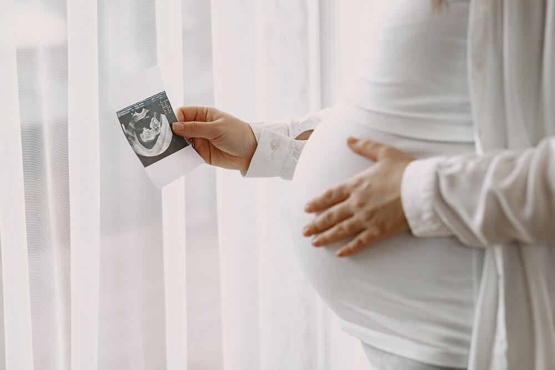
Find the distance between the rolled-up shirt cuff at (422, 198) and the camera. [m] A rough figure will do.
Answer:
Roughly 0.76m.
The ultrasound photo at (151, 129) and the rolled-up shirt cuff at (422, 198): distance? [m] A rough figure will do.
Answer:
Roughly 0.46m.
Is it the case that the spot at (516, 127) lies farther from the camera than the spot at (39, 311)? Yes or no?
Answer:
No.
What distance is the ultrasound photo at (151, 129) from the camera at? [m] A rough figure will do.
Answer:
Roughly 1.03m.
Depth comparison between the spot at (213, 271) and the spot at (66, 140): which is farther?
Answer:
The spot at (213, 271).
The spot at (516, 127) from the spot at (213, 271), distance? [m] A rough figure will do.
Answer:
Roughly 0.82m.
